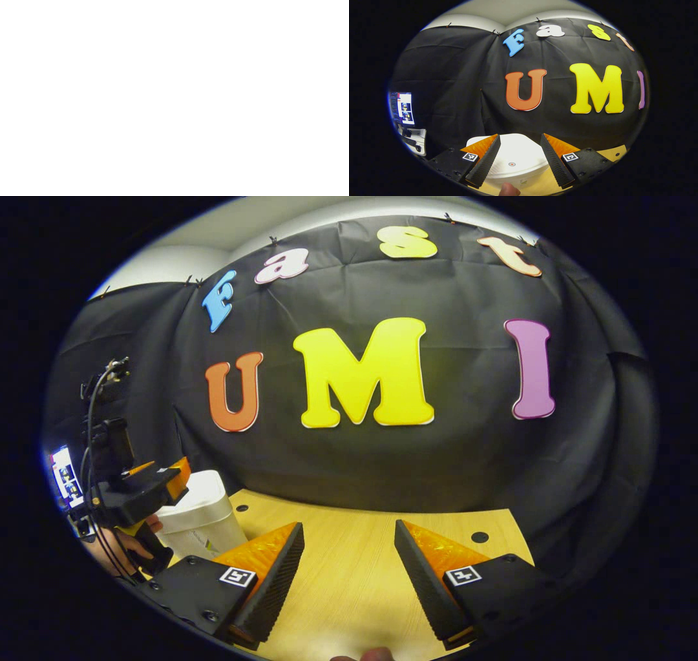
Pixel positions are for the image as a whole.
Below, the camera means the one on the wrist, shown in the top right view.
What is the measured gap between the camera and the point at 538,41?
0.51 metres

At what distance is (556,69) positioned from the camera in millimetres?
444

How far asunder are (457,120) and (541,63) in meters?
0.83

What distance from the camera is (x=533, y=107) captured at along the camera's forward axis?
20.13 inches

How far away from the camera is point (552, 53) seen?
45.9 centimetres

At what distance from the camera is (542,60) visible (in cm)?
49.5

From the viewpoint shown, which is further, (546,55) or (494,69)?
(494,69)

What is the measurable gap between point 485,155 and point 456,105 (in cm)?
72.9

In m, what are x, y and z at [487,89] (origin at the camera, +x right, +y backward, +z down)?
(-0.301, -0.694, -0.111)

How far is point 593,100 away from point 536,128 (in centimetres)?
37.4

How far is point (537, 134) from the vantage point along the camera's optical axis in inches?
19.43

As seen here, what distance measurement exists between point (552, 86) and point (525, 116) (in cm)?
25.9

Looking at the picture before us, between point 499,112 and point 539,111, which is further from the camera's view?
point 499,112

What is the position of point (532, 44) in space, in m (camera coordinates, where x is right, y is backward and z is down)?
(0.072, -0.533, -0.493)

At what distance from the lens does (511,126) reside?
0.60m

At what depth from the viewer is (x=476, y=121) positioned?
69.5cm

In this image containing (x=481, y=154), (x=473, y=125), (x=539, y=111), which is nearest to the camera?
(x=481, y=154)
